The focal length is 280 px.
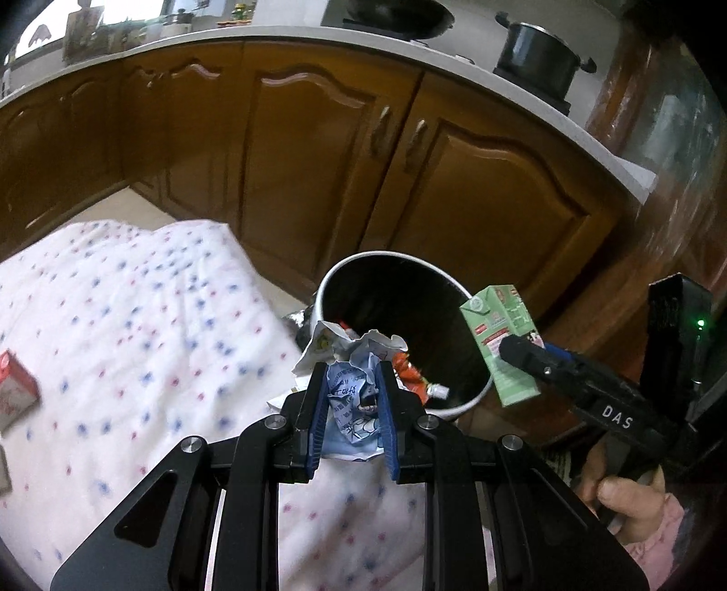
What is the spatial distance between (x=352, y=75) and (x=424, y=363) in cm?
53.8

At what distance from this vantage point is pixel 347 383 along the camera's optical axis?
122mm

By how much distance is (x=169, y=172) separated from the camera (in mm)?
846

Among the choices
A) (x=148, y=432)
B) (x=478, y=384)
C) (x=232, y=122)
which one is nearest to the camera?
(x=148, y=432)

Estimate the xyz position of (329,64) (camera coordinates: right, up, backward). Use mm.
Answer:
(-42, 472, -418)

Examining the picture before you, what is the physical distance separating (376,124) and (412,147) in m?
0.08

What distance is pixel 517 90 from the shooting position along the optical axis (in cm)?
29.3

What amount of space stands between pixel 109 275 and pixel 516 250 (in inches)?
25.98

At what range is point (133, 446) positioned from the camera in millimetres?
142

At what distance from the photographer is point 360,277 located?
1.083 feet

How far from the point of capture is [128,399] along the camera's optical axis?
0.16m

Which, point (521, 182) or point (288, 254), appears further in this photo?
point (288, 254)

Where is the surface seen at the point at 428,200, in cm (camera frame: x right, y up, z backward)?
(15.7, 19.6, -52.3)

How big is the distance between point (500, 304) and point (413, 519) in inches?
6.94

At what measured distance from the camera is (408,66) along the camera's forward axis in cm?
36.5

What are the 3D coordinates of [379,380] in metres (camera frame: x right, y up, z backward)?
(0.012, -0.032, -0.109)

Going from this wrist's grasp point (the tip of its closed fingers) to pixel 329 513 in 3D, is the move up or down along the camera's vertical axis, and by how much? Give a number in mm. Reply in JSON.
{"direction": "down", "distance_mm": 116}

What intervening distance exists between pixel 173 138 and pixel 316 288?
75.8cm

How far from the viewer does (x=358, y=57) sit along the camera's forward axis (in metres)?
0.39

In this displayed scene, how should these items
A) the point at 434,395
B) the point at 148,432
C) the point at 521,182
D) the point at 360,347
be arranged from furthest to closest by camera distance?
the point at 521,182, the point at 434,395, the point at 148,432, the point at 360,347

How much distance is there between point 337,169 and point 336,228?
0.480 ft

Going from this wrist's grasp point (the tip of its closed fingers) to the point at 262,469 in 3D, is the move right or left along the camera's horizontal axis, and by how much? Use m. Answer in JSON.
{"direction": "left", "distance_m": 0.021}

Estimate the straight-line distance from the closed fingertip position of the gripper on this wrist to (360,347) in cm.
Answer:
1.3

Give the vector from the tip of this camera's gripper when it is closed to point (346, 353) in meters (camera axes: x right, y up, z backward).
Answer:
(-0.002, 0.010, 0.004)

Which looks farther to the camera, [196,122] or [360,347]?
[196,122]

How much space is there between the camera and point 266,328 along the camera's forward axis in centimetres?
24.4

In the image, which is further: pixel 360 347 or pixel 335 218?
pixel 335 218
